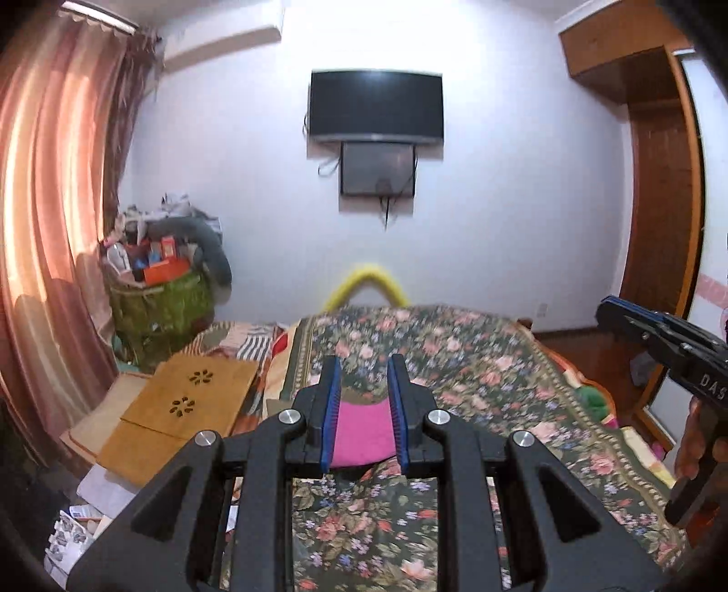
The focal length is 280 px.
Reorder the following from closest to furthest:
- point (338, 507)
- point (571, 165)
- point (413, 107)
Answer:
point (338, 507)
point (413, 107)
point (571, 165)

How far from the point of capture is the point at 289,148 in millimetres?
1397

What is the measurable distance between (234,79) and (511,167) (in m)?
1.824

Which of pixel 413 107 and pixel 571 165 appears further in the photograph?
pixel 571 165

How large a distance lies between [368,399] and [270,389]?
262 millimetres

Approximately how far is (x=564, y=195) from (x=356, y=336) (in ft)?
5.759

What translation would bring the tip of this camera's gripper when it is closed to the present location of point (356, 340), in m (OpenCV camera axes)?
(-0.025, 0.107, 0.705)

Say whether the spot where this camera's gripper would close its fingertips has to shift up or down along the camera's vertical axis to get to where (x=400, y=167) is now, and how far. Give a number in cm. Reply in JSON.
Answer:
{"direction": "up", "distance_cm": 70.7}

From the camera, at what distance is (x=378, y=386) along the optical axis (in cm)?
72.1

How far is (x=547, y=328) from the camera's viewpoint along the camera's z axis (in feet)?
6.060

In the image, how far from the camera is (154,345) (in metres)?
1.322

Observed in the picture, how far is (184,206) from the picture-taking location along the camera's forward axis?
4.382 ft

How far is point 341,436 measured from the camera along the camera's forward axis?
492mm

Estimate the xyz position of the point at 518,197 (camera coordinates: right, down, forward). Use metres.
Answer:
(0.975, -0.610, 1.510)

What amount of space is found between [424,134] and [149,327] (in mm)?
1866

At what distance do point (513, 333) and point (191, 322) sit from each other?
1546mm

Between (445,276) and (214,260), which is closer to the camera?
(214,260)

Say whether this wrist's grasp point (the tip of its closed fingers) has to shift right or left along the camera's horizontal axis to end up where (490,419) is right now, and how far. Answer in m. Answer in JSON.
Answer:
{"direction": "right", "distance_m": 0.267}

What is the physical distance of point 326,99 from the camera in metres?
1.244

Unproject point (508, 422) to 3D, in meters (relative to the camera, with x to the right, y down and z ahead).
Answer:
(0.315, 0.285, 0.512)

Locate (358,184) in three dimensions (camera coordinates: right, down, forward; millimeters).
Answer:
(-36, -577, 1407)

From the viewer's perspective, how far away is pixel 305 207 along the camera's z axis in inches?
59.78

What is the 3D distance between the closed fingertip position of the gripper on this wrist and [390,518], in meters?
0.324

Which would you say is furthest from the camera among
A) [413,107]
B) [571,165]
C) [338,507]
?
[571,165]

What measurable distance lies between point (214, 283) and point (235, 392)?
1.139m

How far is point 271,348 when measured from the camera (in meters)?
0.956

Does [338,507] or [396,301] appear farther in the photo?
[396,301]
